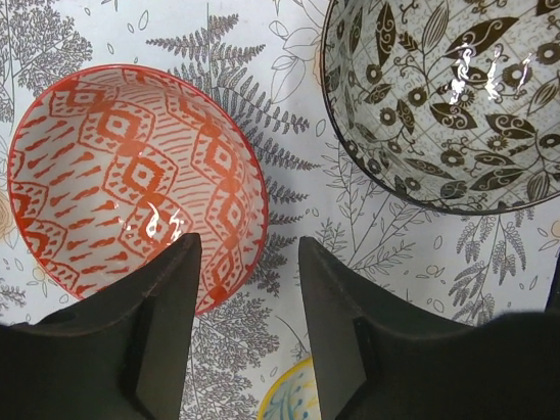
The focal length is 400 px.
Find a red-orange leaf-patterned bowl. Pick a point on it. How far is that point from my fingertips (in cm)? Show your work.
Where the fingertips would meet: at (248, 244), depth ≈ 14.9 cm
Red-orange leaf-patterned bowl: at (128, 161), depth ≈ 21.5 cm
Ahead = object depth − fingertip depth = 21.5 − 14.9 = 6.6 cm
Right of the fingertips ≈ -6.5 cm
Down from the fingertips ≈ -3.6 cm
Total distance = √(ahead² + right² + down²) = √(6.6² + (-6.5)² + (-3.6)²) = 9.9 cm
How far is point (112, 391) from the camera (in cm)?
6.0
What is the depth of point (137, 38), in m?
0.21
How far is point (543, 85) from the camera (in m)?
0.17
